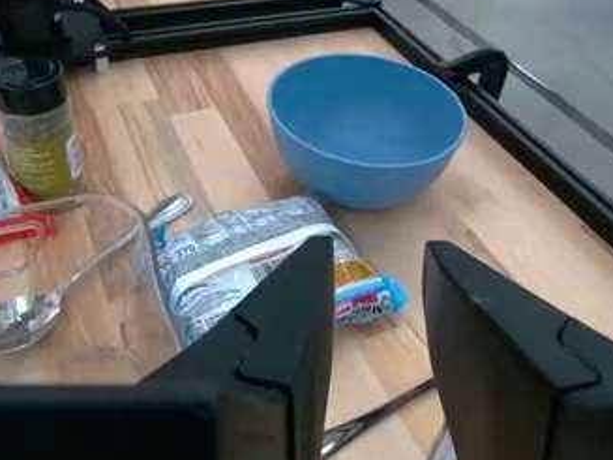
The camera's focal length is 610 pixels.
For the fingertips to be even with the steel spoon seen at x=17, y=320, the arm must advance 20 centimeters.
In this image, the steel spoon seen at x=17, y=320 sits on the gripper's left.
